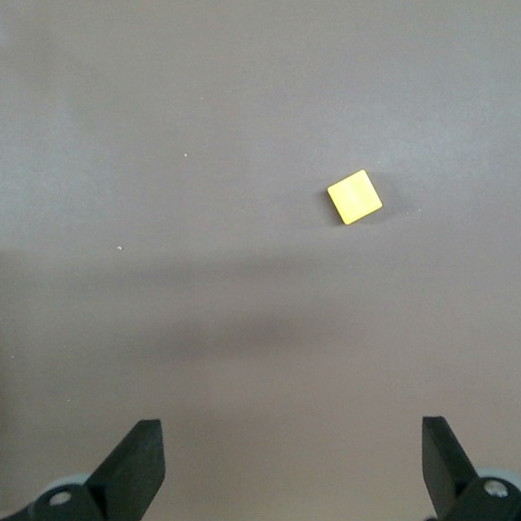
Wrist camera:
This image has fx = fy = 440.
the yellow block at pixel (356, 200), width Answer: ~4.9 centimeters.
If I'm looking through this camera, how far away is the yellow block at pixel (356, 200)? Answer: ~53.6 centimeters.
